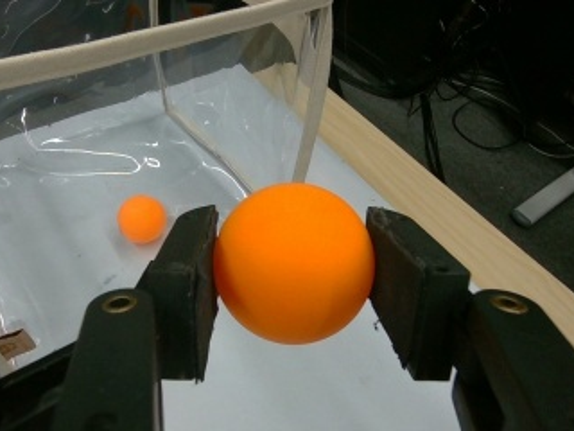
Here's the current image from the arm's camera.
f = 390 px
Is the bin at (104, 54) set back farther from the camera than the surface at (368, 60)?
No.
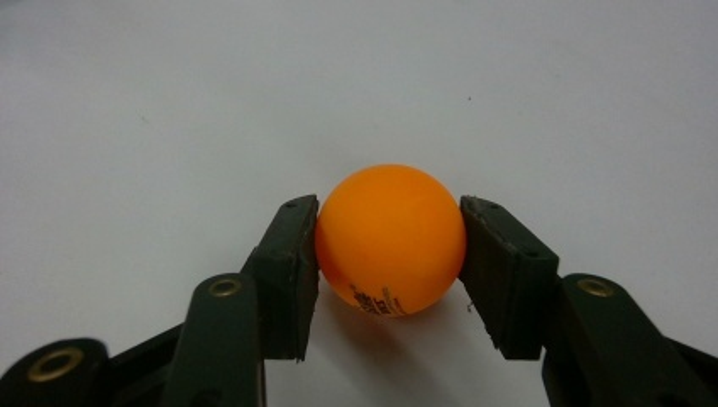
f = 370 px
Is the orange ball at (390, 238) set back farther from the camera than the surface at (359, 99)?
No.
